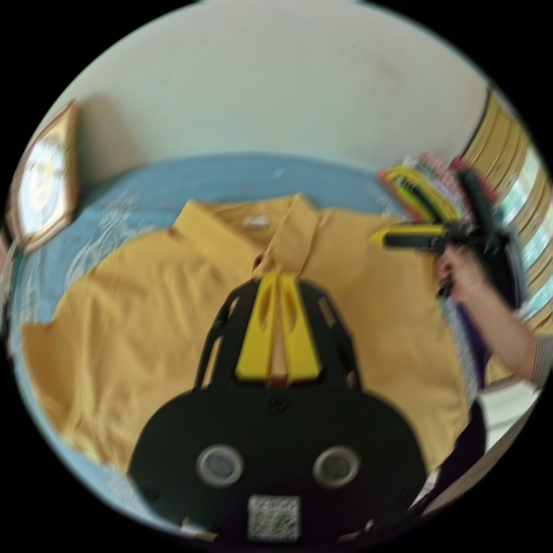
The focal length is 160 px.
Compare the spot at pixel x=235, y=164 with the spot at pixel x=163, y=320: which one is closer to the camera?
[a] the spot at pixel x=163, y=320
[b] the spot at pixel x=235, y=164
[a] the spot at pixel x=163, y=320
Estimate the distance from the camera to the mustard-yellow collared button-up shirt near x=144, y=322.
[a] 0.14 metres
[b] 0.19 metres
[b] 0.19 metres
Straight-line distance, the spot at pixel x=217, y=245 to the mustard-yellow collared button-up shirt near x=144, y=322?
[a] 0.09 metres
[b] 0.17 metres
[b] 0.17 metres
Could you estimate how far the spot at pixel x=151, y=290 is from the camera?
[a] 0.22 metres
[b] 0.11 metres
[a] 0.22 metres
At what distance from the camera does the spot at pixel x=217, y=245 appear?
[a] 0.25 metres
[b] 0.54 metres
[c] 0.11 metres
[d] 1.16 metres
[a] 0.25 metres
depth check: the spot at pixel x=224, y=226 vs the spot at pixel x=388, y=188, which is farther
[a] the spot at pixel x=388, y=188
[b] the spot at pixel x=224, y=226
[a] the spot at pixel x=388, y=188
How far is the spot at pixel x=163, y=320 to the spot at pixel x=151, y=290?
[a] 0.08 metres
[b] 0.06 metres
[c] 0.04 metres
[b] 0.06 metres
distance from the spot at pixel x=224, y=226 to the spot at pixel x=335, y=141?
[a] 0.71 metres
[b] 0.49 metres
[a] 0.71 metres
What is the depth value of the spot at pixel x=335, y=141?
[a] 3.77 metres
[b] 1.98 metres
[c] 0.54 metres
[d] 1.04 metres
[c] 0.54 metres
